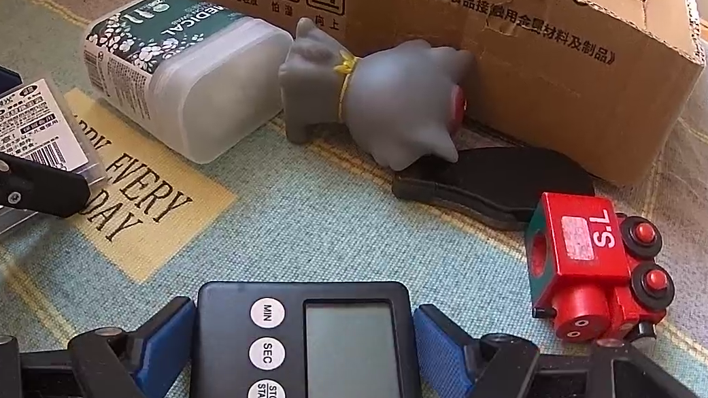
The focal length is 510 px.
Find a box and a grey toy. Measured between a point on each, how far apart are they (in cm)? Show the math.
Box: pixel (593, 59), depth ≈ 17.0 cm
Grey toy: pixel (400, 102), depth ≈ 18.5 cm
Gap across the image ≈ 7.9 cm
Depth gap = 18.5 - 17.0 = 1.5 cm
Distance = √(gap across the image² + depth gap²) = √(7.9² + 1.5²) = 8.0 cm
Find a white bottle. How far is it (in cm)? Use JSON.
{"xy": [192, 69], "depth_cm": 18.2}
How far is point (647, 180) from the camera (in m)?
0.212
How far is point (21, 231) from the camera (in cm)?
18.5
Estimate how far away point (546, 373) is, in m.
0.083
